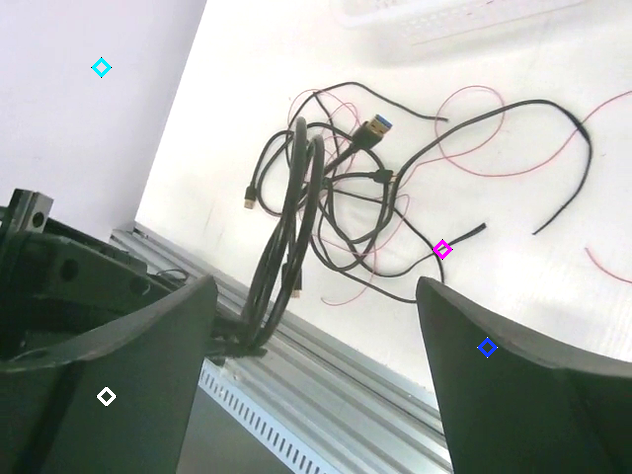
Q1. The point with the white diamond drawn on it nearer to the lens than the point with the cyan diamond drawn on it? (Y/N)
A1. Y.

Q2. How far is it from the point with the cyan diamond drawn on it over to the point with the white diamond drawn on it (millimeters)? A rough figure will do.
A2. Roughly 757 mm.

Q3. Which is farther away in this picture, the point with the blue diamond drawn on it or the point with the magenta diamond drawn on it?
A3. The point with the magenta diamond drawn on it.

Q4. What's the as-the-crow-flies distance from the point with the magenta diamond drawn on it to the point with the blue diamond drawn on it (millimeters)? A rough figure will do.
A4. Roughly 319 mm.

